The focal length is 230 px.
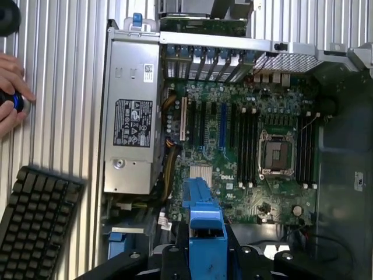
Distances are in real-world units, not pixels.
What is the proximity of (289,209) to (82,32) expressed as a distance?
1.876ft

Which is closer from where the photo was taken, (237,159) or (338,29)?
(237,159)

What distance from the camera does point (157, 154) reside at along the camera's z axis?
0.362 metres

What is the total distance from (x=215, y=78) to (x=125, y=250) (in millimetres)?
339

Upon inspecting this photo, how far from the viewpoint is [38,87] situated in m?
0.474

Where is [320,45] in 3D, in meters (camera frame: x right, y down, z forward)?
(0.300, -0.217, 0.505)

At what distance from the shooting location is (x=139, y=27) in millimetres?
321

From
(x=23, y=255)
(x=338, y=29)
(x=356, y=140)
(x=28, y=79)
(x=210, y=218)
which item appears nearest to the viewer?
(x=210, y=218)

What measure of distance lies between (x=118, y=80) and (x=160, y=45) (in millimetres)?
76

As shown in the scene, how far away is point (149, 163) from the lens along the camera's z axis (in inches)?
12.51

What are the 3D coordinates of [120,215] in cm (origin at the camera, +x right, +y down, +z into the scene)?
(-10.4, 11.6, 36.1)

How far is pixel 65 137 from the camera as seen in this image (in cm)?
47.5

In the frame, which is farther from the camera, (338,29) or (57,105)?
(338,29)

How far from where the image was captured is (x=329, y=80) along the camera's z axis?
40.9cm

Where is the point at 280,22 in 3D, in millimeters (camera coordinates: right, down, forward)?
(209, -267, 501)

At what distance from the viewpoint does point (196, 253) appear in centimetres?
10.2

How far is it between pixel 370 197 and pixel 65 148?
0.555 meters

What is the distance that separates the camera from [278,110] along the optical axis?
0.478 m

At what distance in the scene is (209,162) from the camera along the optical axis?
46.9 centimetres

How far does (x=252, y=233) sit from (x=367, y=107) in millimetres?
313

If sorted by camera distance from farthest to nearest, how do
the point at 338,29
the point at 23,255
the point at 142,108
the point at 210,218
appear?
the point at 338,29
the point at 23,255
the point at 142,108
the point at 210,218

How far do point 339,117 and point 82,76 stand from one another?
1.699 ft

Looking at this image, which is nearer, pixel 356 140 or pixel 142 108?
pixel 142 108
